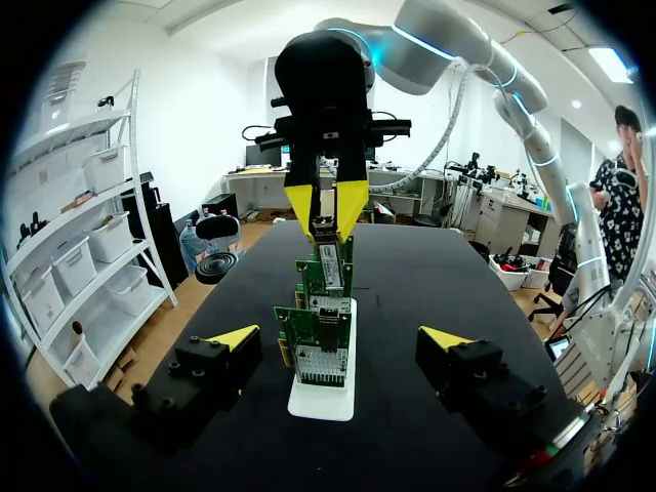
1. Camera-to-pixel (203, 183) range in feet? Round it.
7 feet
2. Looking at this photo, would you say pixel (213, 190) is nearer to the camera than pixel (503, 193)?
no
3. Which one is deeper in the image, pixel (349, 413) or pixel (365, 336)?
pixel (365, 336)
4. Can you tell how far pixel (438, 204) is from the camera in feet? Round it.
9 feet
